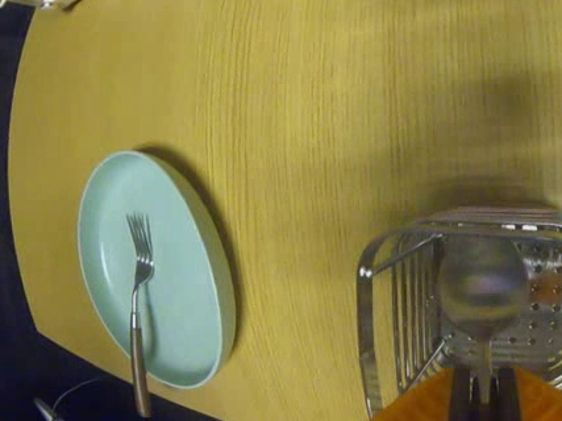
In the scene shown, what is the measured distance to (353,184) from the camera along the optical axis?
247mm

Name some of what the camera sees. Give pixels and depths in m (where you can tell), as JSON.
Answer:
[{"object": "metal spoon", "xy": [483, 284]}, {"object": "metal fork", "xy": [138, 308], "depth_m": 0.387}, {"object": "wire cutlery holder", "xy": [387, 308]}, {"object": "pale green plate", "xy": [190, 308], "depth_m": 0.340}]

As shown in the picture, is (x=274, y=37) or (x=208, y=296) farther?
(x=208, y=296)

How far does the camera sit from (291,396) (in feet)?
0.973

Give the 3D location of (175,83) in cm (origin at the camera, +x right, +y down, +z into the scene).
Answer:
(-9.8, -11.4, 34.3)

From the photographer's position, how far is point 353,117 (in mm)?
245

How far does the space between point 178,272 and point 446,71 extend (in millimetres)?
259

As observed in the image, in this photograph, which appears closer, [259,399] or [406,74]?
[406,74]

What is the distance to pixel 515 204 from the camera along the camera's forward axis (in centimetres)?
19.2

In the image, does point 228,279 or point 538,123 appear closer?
point 538,123

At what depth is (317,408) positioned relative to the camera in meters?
0.284

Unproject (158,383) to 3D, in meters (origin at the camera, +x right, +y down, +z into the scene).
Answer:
(-0.149, 0.194, 0.409)

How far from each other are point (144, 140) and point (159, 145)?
26 mm

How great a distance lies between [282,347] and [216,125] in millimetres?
182

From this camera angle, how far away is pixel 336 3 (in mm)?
252

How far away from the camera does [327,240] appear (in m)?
0.260

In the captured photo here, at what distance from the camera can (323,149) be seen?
258 millimetres
